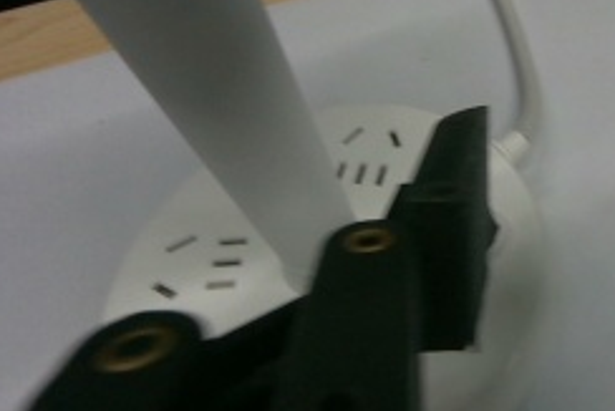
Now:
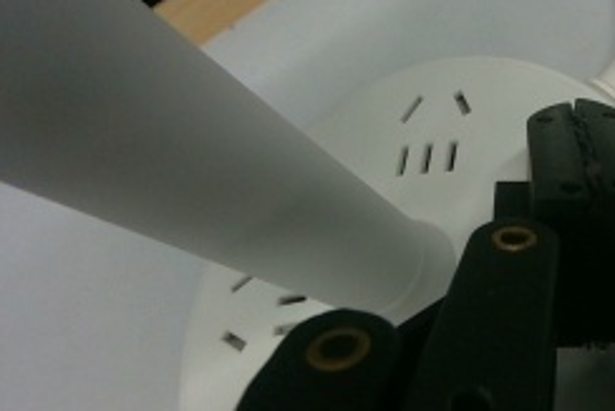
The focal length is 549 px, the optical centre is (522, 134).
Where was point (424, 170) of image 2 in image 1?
[357, 181]
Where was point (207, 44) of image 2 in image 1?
hidden
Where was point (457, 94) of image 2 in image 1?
[390, 132]
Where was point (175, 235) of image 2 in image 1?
[224, 168]
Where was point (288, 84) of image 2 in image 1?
hidden
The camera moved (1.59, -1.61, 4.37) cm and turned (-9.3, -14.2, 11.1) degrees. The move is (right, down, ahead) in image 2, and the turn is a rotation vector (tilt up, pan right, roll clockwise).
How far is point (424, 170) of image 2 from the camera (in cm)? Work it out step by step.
In image 1: (357, 181)
Lens distortion: small
With the camera's turn undone = (357, 181) rotated by (9.3, 14.2, -11.1) degrees = (501, 108)
Disparity in x = 501 - 424 = 77 px
Pixels from centre = 501 - 522 = -21 px
Depth = (focal length * move right - pixels from centre * move ahead) / disparity = (549 * 1.59 - (-21) * 4.37) / 77 = (872.91 - (-91.77)) / 77 = 964.68 / 77 = 12.5 cm
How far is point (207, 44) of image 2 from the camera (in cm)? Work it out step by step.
In image 1: hidden, so can't triangulate
Depth by eye: about 24.3 cm
